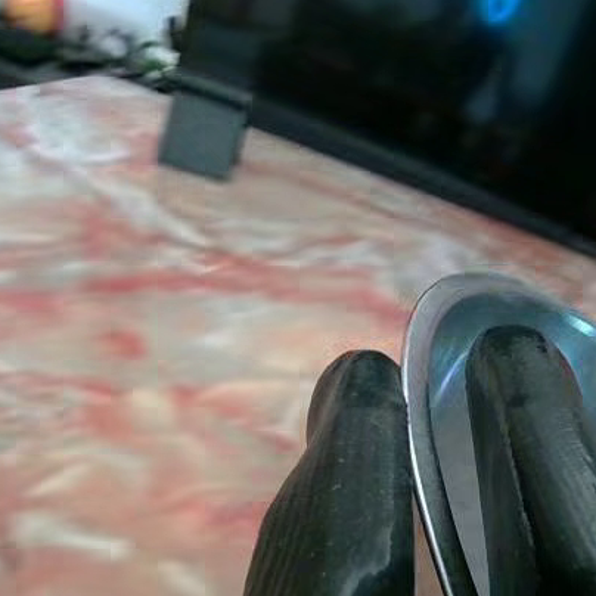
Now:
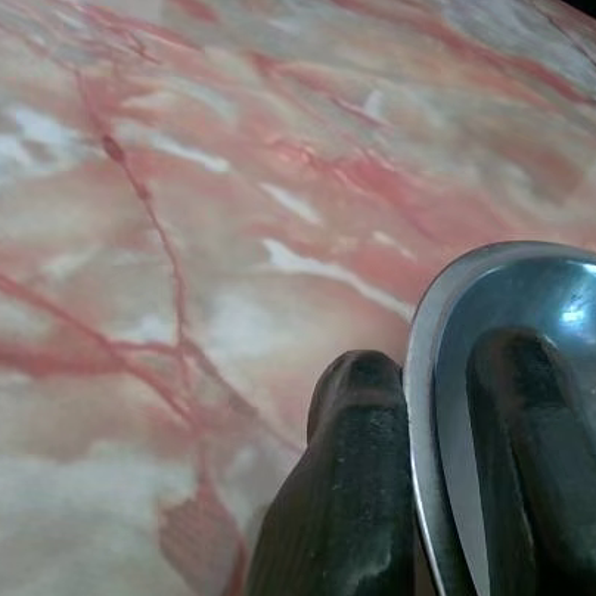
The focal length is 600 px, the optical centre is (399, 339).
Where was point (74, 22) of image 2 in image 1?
[7, 395]
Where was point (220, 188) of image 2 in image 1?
[118, 576]
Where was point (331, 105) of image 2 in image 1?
[250, 430]
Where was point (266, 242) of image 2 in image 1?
out of view
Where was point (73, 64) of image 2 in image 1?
out of view
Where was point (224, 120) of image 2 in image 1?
[137, 481]
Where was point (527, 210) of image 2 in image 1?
hidden
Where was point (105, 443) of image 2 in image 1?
out of view
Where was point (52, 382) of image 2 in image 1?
out of view
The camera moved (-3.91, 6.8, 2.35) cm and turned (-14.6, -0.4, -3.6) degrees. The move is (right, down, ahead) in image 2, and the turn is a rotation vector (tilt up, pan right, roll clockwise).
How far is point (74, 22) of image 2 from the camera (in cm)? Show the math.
In image 1: (7, 395)
Lens distortion: small
Corrected for the turn = (7, 395) rotated by (14.6, 0.4, 3.6) degrees = (10, 216)
Shift in y = 216 − 22 = 194 px
Pixels from centre = 216 − 339 = -123 px
Depth = (focal length × move down − pixels from centre × move ahead) ÷ shift = (600 × 6.8 − (-123) × 2.35) ÷ 194 = (4080 − (-289.05)) ÷ 194 = 4369.05 ÷ 194 = 22.5 cm
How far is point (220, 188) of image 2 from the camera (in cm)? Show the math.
In image 1: (118, 576)
Lens distortion: small
Corrected for the turn = (118, 576) rotated by (14.6, 0.4, 3.6) degrees = (131, 395)
Shift in y = 395 − 188 = 207 px
Pixels from centre = 395 − 339 = 56 px
Depth = (focal length × move down − pixels from centre × move ahead) ÷ shift = (600 × 6.8 − 56 × 2.35) ÷ 207 = (4080 − 131.6) ÷ 207 = 3948.4 ÷ 207 = 19.1 cm
